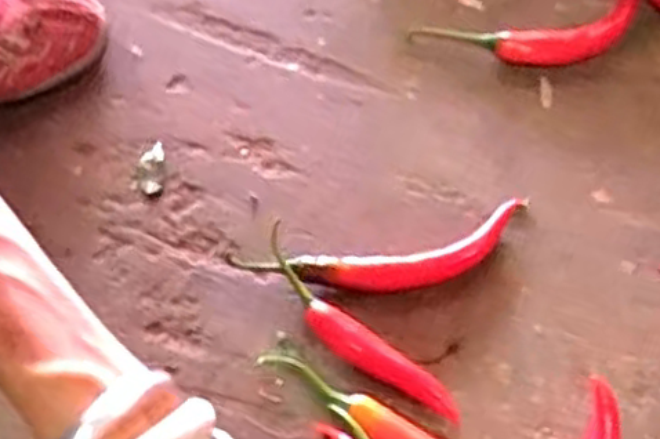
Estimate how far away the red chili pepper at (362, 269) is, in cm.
48.3
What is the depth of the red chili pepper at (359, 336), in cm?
46.1
